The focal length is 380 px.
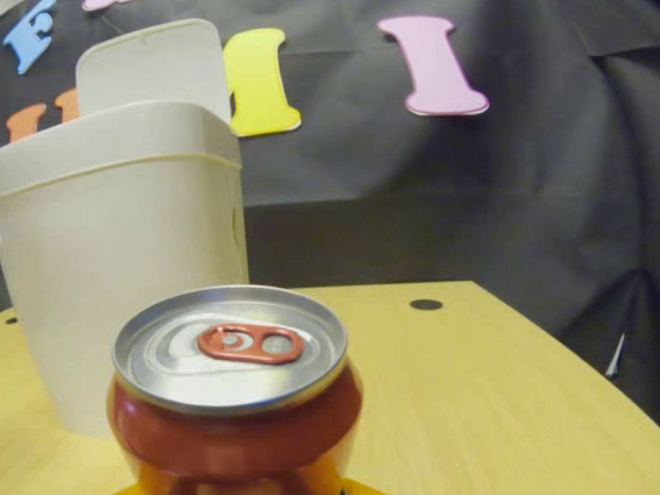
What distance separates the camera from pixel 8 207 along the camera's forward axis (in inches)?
8.14

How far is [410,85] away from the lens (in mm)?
667

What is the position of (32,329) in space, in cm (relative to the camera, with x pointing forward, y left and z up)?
(22.9, 24.7, -6.6)

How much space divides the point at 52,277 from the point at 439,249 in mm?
658

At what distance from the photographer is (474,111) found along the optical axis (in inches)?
25.72

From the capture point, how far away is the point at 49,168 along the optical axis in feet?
0.674

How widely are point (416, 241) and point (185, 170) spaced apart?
557 mm

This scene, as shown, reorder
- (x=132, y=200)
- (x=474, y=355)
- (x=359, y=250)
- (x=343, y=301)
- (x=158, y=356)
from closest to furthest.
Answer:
(x=158, y=356) < (x=132, y=200) < (x=474, y=355) < (x=343, y=301) < (x=359, y=250)

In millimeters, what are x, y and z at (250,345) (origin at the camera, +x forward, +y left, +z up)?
(79, 18, -25)

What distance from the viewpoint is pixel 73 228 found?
0.713 ft

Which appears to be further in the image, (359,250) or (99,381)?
(359,250)

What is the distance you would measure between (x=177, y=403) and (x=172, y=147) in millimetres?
217

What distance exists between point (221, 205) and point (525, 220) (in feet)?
2.057

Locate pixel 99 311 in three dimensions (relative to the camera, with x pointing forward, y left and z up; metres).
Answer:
(0.231, 0.169, -0.048)

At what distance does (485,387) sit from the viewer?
0.326 m

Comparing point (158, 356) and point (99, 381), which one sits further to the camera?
point (99, 381)

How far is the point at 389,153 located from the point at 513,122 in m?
0.282

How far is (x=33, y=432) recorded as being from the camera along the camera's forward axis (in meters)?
0.231

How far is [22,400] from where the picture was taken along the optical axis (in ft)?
0.938

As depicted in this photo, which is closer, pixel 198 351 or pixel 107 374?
pixel 198 351

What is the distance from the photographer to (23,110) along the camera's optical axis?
0.736 meters

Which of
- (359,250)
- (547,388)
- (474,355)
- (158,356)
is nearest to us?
(158,356)

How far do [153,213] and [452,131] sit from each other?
614 mm
